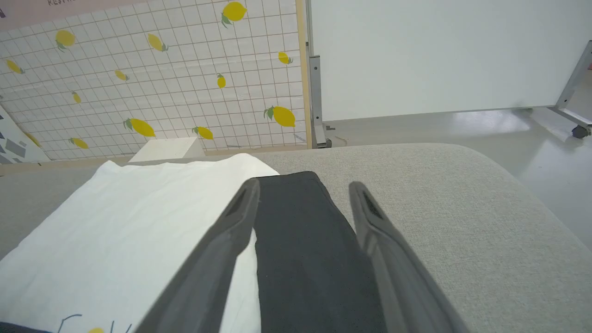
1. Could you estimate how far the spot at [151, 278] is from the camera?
0.227m
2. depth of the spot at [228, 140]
0.962m
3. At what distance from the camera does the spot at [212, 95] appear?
0.841m
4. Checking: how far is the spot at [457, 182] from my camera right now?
0.320m
